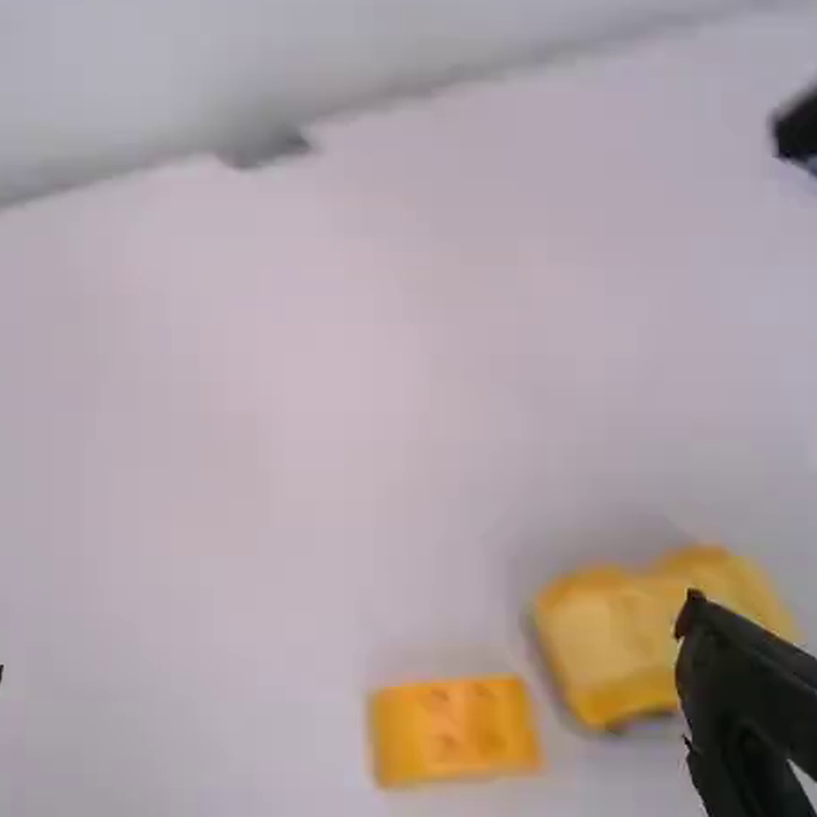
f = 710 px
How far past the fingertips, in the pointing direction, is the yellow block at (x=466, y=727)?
The forward offset of the yellow block at (x=466, y=727) from the gripper's fingertips along the tool axis is 10.5 centimeters.
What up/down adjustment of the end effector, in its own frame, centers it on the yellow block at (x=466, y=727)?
The gripper's vertical error to the yellow block at (x=466, y=727), expressed in its own frame, is 14.9 centimeters down.
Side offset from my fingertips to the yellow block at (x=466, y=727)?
The off-center distance of the yellow block at (x=466, y=727) from the gripper centerline is 4.9 centimeters right.
